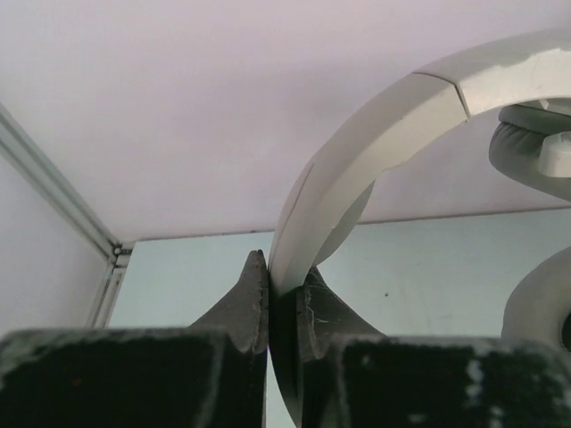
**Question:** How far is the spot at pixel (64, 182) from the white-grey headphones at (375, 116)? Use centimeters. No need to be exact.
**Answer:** 64 centimeters

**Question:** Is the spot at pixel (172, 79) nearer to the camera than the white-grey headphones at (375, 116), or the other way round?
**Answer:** the white-grey headphones at (375, 116)

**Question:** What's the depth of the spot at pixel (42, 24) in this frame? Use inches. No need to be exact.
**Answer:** 17 inches

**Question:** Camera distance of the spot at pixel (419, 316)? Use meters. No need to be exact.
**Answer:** 0.55 meters

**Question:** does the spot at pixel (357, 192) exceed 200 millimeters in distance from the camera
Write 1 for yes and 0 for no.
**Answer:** 0

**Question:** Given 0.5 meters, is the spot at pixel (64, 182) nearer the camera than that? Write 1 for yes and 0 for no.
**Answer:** 0

